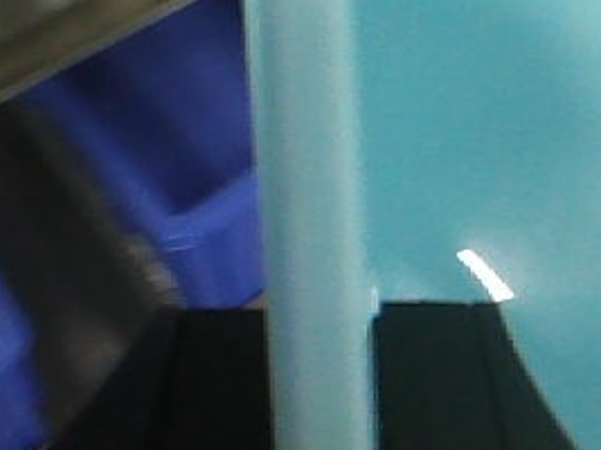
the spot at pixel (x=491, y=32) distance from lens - 17.2cm
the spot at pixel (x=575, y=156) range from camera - 18.0cm
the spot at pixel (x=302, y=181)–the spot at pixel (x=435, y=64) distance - 9.7cm
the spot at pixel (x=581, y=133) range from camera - 17.8cm
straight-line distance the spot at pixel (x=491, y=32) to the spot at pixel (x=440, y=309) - 8.0cm
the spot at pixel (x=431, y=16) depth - 17.1cm
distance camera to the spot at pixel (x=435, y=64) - 17.3cm
